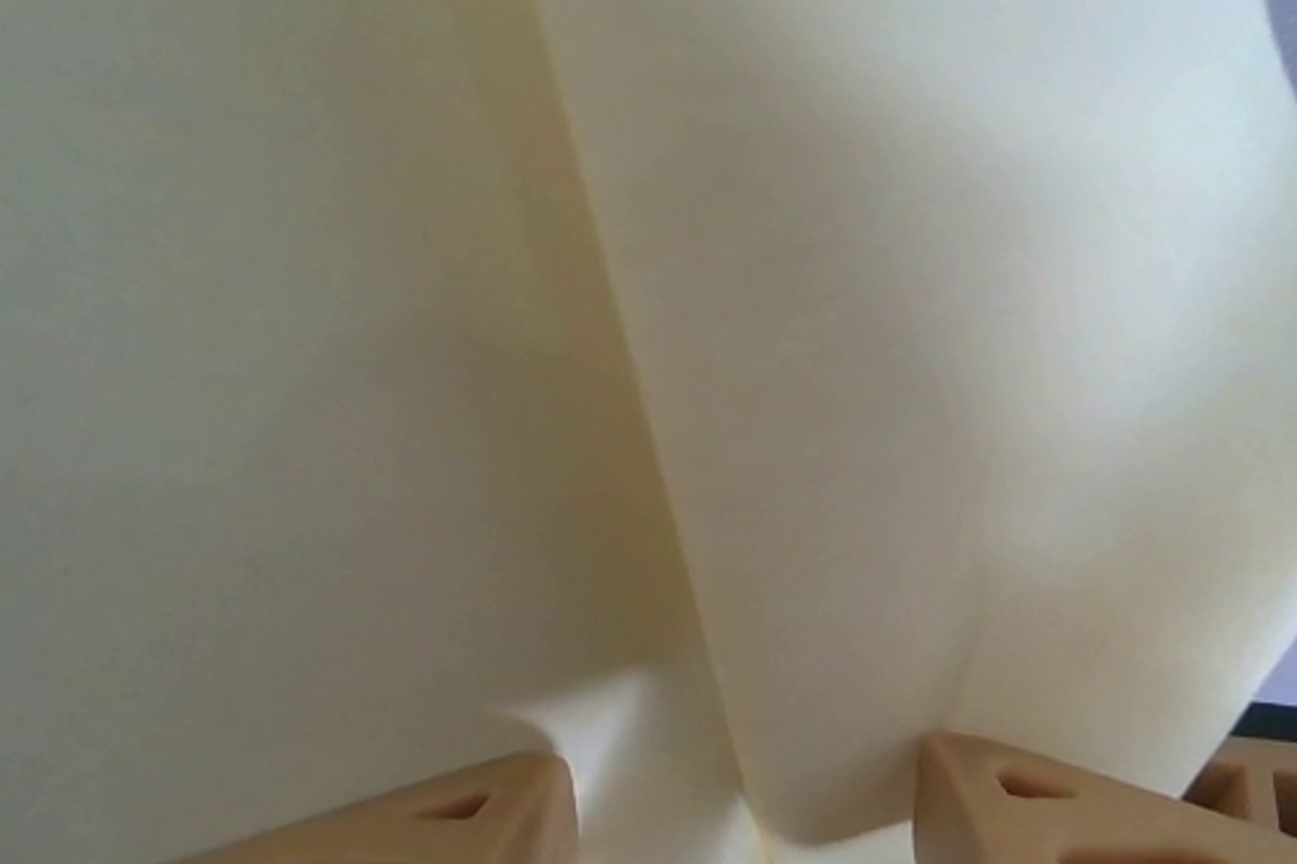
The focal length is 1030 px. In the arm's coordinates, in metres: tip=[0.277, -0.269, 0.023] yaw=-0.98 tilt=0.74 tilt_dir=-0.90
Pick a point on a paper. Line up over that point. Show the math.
Paper: at (944, 257)
Going straight down, the gripper lands at: (670, 736)
Gap right in the image ≈ 0.027 m
Gap up in the image ≈ 0.044 m
Image right, in the arm's axes = (cos(yaw), sin(yaw)) = (cos(-0.98), sin(-0.98)) = (0.557, -0.830)
Image up, in the arm's axes = (-sin(yaw), cos(yaw)) = (0.830, 0.557)
Move = gap right · image right + gap up · image up = 0.027 · (0.557, -0.830) + 0.044 · (0.830, 0.557) = (0.052, 0.002) m
New position = tip + move = (0.277, -0.269) + (0.052, 0.002) = (0.329, -0.267) m
Distance to move = √(0.052² + 0.002²) = 0.052 m
Lined up before moving (within 0.02 m)? 0.052 ≥ 0.02, so no
